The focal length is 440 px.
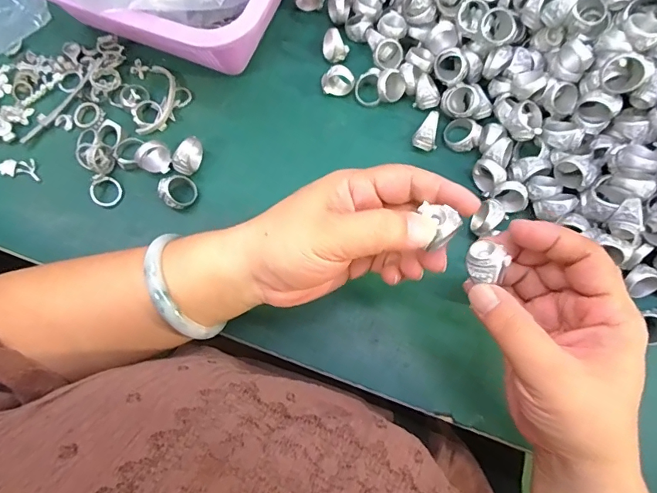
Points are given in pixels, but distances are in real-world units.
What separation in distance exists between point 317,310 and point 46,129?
10.67 inches

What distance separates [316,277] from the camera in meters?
0.229

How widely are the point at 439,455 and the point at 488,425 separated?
57 mm

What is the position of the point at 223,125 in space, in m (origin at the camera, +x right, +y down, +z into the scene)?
(-0.089, -0.103, 0.375)

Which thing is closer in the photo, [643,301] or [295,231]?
[295,231]

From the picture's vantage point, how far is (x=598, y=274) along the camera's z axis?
0.212 meters

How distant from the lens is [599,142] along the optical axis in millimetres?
332

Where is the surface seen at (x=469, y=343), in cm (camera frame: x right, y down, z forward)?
(10.1, 6.9, 31.5)

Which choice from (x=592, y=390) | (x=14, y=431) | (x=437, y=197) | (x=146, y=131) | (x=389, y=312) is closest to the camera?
(x=14, y=431)

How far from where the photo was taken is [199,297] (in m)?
0.247

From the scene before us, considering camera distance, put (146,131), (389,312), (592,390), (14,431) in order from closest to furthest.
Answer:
(14,431)
(592,390)
(389,312)
(146,131)

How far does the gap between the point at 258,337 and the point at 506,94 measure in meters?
0.267

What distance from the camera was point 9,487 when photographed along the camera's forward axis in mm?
153

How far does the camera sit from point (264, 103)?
0.380 m

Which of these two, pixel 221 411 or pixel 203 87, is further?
pixel 203 87

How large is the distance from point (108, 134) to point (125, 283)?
16.4 cm

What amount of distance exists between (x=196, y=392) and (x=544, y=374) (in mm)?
165

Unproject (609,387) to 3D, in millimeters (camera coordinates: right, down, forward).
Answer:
(129, 65, 202)

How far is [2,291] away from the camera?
25.5 cm

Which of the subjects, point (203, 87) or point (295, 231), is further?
point (203, 87)

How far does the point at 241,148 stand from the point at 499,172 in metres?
0.207

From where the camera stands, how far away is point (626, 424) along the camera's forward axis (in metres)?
0.205

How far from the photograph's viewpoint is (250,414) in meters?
0.211
